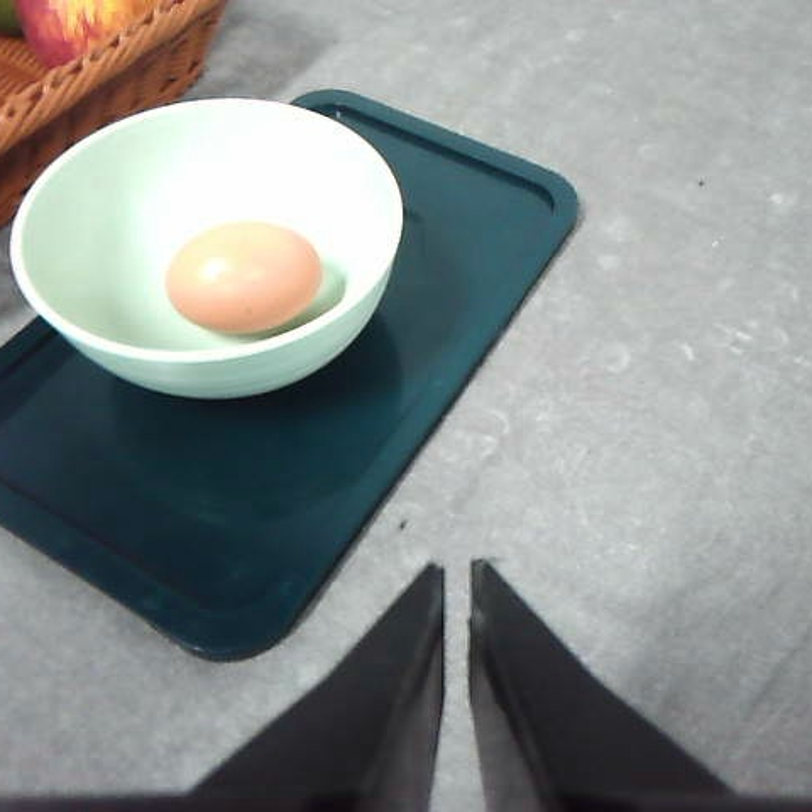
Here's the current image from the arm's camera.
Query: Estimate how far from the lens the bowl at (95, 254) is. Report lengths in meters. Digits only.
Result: 0.294
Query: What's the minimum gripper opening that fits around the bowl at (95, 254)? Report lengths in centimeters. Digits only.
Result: 12.7
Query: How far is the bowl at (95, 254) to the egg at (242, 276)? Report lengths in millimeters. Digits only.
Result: 61
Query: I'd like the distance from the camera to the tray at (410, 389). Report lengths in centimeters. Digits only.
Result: 30.7
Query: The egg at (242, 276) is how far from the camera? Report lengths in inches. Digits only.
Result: 11.1
